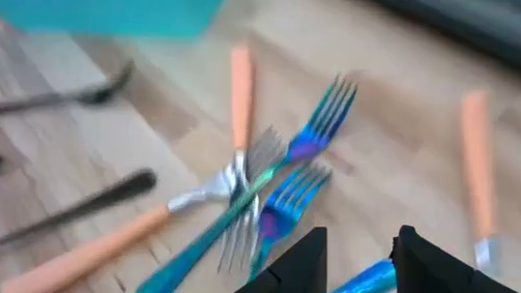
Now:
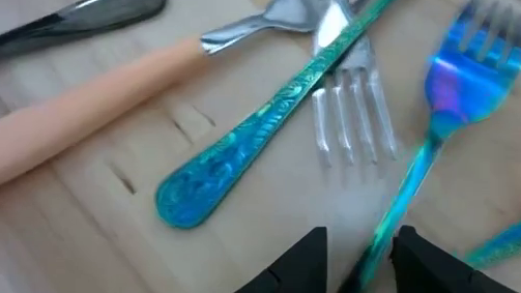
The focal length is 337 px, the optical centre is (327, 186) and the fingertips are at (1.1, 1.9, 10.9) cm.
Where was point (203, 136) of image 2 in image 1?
[165, 258]
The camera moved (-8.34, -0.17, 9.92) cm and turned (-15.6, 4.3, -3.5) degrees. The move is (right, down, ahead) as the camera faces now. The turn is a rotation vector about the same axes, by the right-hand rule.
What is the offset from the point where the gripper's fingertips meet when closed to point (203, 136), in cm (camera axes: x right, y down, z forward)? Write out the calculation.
Match in image 1: (165, 258)
Lens distortion: small
With the camera's turn undone = (165, 258) rotated by (15.6, -4.3, 3.5) degrees = (134, 155)
Parallax in x = 134 − 203 = -69 px
Pixels from centre = 134 − 327 = -193 px
Depth = (focal length × move right − pixels from centre × move ahead) / parallax = (337 × (-8.34) − (-193) × 9.92) / (-69) = (-2810.58 − (-1914.56)) / (-69) = -896.02 / (-69) = 13.0 cm
Right of the camera = (x − centre x) × depth / focal length = (203 − 327) × 13.0 / 337 = -4.8 cm
Down from the camera = (y − centre y) × depth / focal length = (136 − 186) × 13.0 / 337 = -1.9 cm
From the fingertips = (right, down, depth) − fingertips = (-4.8, -1.9, 13.0) − (1.1, 1.9, 10.9) = (-5.9, -3.8, 2.1) cm
Between the fingers? no
